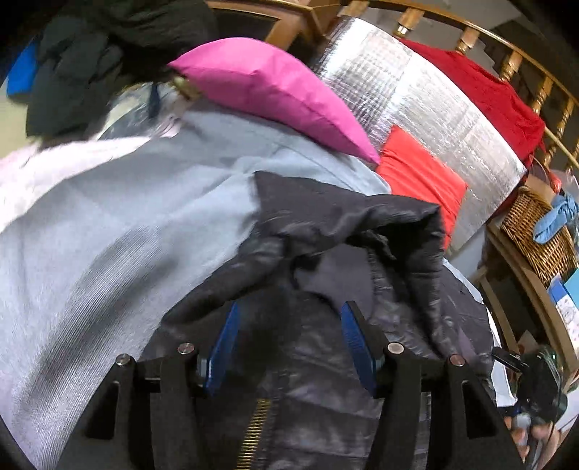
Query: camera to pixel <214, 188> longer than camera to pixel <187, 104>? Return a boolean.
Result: False
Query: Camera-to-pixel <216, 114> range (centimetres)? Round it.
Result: 34
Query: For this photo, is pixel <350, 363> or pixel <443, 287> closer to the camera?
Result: pixel <350, 363>
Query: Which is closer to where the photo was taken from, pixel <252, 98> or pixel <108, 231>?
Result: pixel <108, 231>
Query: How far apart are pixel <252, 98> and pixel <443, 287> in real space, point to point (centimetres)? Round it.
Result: 49
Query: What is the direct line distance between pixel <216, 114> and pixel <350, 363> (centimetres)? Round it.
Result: 43
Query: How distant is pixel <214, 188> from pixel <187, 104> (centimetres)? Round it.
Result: 22
